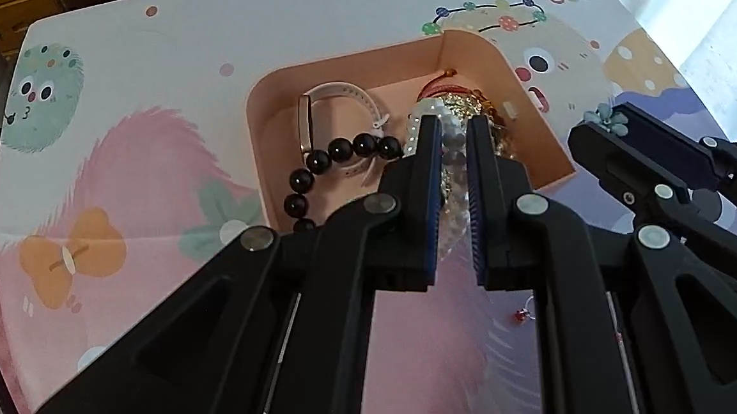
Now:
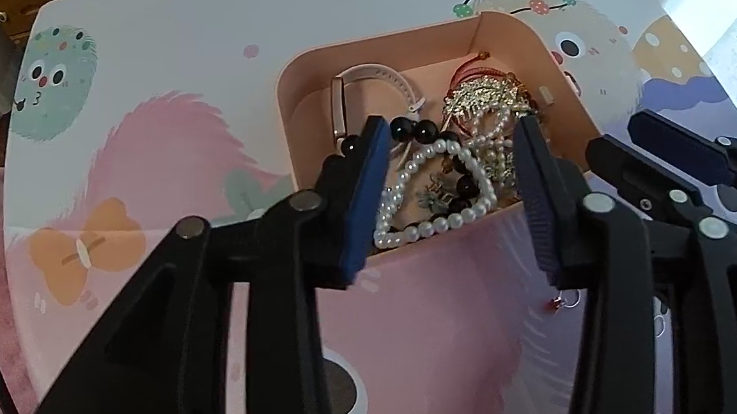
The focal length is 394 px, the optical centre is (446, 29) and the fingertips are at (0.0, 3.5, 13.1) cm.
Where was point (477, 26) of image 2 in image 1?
[442, 44]
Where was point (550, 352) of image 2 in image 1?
[515, 363]
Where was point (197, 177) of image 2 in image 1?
[175, 189]
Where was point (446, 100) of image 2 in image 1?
[411, 117]
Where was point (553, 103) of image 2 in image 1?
[517, 119]
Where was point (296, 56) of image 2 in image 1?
[266, 74]
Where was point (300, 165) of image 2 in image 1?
[269, 179]
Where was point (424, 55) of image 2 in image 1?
[391, 73]
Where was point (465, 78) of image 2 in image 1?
[430, 95]
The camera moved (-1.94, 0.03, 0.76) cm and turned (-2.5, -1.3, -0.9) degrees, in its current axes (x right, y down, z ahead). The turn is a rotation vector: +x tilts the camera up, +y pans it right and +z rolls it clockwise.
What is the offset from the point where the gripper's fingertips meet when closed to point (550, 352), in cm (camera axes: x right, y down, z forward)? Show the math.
Match in image 1: (515, 363)
Lens distortion: too large to triangulate
Depth by eye: about 16.9 cm
Right of the camera: about 6.2 cm
Down from the camera: about 19.3 cm
Offset = (right, down, depth) - fingertips = (6.2, 19.3, 16.9) - (0.0, 3.5, 13.1) = (6.2, 15.8, 3.8) cm
Would closing now pinch that exact spot? no
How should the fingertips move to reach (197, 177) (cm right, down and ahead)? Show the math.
Match in image 1: (175, 189)
Lens distortion: too large to triangulate
Depth by eye: about 20.0 cm
Right of the camera: about -15.7 cm
Down from the camera: about 9.4 cm
Offset = (right, down, depth) - fingertips = (-15.7, 9.4, 20.0) - (0.0, 3.5, 13.1) = (-15.7, 5.9, 6.9) cm
Would closing now pinch that exact spot? no
